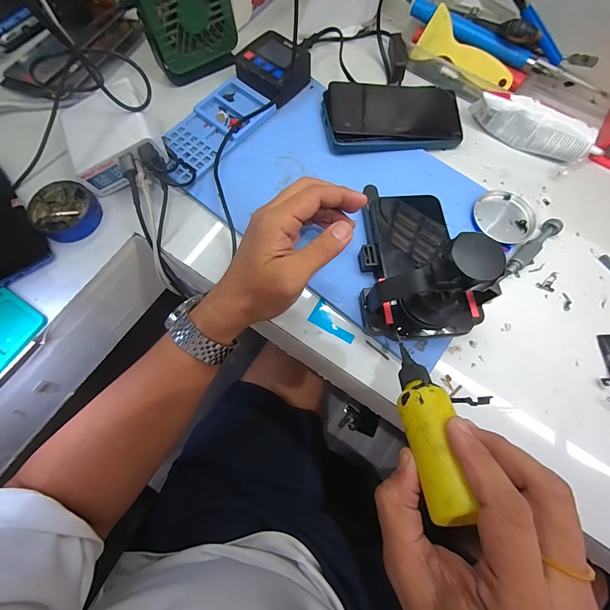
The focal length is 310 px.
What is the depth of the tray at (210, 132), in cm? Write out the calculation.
Edge pixels: (169, 176), (261, 95)
Physical size ≈ 14.1 cm
Size in the image = sqrt((261 - 169)^2 + (176 - 95)^2) = 123 px
Distance from the camera = focal length * physical size / size in the image = 310 * 14.1 / 123 = 35.5 cm
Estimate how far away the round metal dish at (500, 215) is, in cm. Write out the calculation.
Edge pixels: (472, 218), (536, 218)
Physical size ≈ 6.9 cm
Size in the image = 536 - 472 = 64 px
Distance from the camera = focal length * physical size / size in the image = 310 * 6.9 / 64 = 33.4 cm
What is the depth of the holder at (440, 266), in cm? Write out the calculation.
Edge pixels: (429, 195), (429, 338)
Physical size ≈ 12.4 cm
Size in the image = 338 - 195 = 143 px
Distance from the camera = focal length * physical size / size in the image = 310 * 12.4 / 143 = 26.9 cm
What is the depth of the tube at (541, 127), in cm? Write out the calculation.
Edge pixels: (475, 102), (588, 154)
Physical size ≈ 14.6 cm
Size in the image = sqrt((588 - 475)^2 + (154 - 102)^2) = 124 px
Distance from the camera = focal length * physical size / size in the image = 310 * 14.6 / 124 = 36.5 cm
